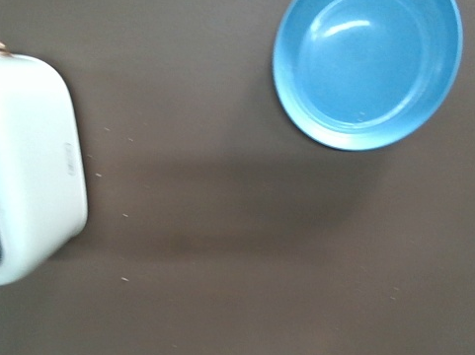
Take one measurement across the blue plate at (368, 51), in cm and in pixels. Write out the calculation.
True size ≈ 19.7 cm
Opposite edges: (274, 66), (458, 66)
Apparent size = 458 − 274 = 184 px
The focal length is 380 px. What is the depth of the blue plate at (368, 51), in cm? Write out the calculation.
Depth = focal length × true size ÷ apparent size = 380 × 19.7 ÷ 184 = 40.7 cm
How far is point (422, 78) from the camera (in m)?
0.428
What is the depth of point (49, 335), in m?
0.614
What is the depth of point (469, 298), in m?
0.540
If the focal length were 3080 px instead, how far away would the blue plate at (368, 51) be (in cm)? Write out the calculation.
Depth = focal length × true size ÷ apparent size = 3080 × 19.7 ÷ 184 = 329.8 cm
